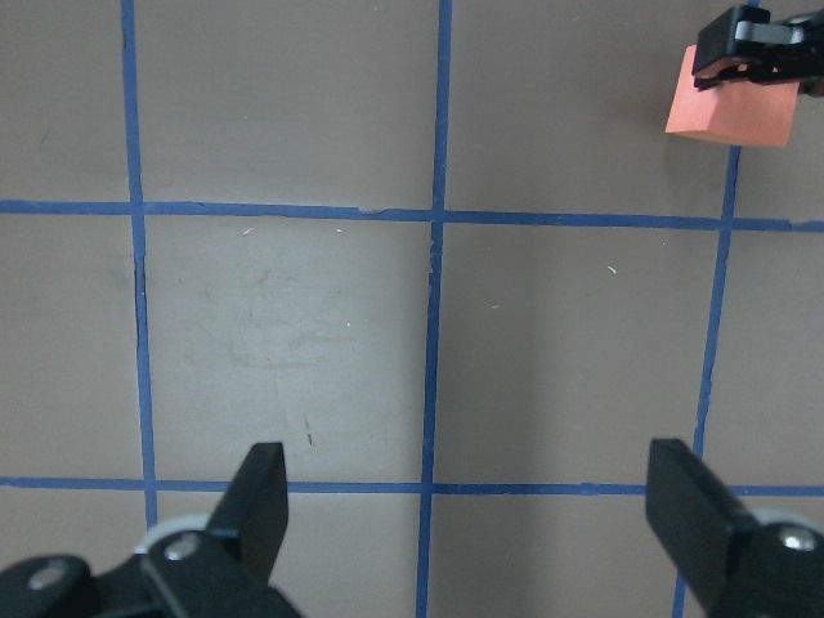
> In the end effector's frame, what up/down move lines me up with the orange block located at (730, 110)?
0.118m up.
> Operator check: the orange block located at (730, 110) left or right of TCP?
Right.
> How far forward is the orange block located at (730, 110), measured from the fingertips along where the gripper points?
0.289m.
